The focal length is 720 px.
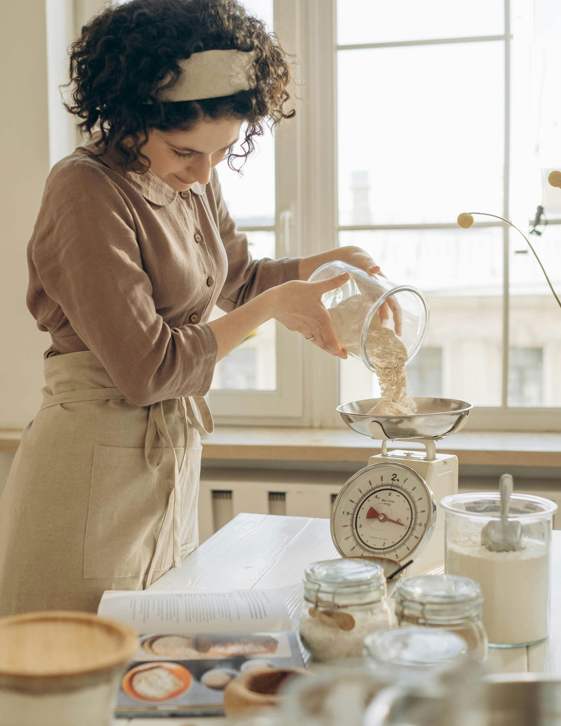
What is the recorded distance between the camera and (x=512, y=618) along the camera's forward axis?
0.88 meters

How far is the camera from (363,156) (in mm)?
2433

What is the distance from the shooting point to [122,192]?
1.27m

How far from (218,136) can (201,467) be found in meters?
1.40

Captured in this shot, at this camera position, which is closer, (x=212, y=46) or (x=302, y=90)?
(x=212, y=46)

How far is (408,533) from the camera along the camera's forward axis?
103cm

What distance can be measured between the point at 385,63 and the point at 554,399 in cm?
124

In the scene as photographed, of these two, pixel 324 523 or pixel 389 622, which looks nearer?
pixel 389 622

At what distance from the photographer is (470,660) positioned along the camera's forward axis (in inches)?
18.6

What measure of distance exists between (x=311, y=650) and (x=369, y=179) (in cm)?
189

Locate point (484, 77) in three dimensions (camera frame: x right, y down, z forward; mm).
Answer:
(658, -920, 2317)

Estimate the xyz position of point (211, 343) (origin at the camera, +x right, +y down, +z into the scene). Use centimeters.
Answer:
(-12, -3, 124)

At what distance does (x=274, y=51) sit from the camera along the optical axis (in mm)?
1288

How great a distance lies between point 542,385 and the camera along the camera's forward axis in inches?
92.1

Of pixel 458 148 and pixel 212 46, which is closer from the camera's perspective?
pixel 212 46

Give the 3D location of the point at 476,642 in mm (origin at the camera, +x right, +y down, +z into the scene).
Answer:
(202, 287, 742)

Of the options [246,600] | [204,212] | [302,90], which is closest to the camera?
[246,600]

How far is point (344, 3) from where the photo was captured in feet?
7.81

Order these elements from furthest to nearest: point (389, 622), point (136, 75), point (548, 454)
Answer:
1. point (548, 454)
2. point (136, 75)
3. point (389, 622)

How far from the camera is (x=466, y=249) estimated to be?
2.37 metres

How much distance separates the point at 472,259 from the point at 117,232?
4.85ft

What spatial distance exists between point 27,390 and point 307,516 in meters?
1.02

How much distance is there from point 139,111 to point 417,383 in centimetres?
153
